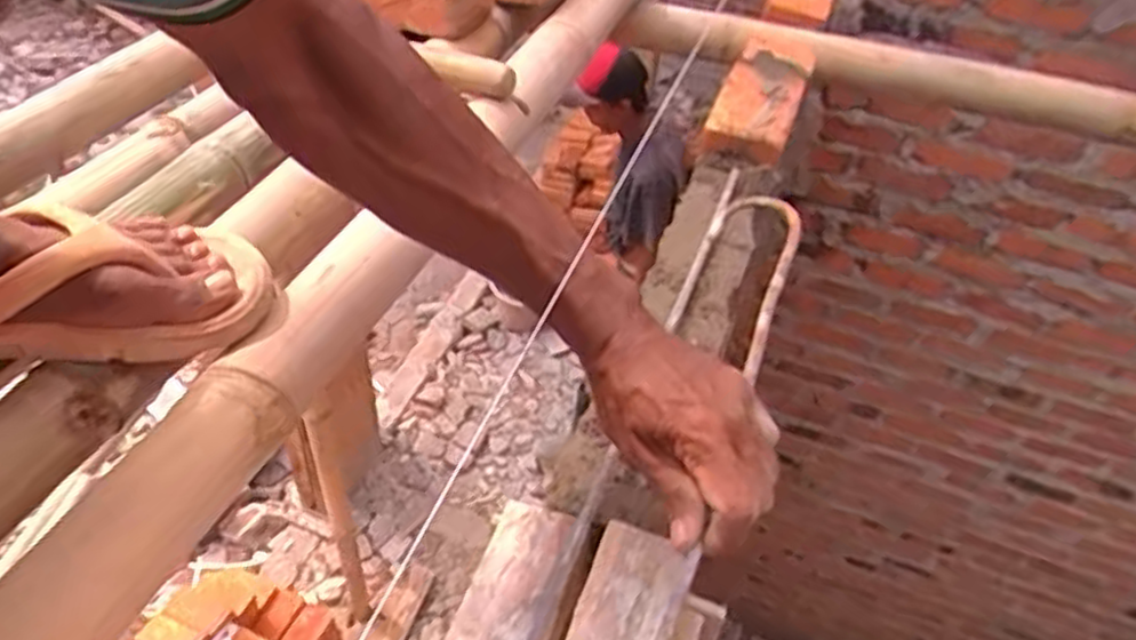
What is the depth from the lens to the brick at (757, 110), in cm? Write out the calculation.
Edge pixels: (796, 48), (754, 162)
Real size across the view ≈ 13.9 cm
Size in the image = √((796 − 754)² + (162 − 48)²) = 121 px
Focal length ≈ 820 px
Distance from the camera = focal length × real size ÷ size in the image = 820 × 13.9 ÷ 121 = 94.2 cm
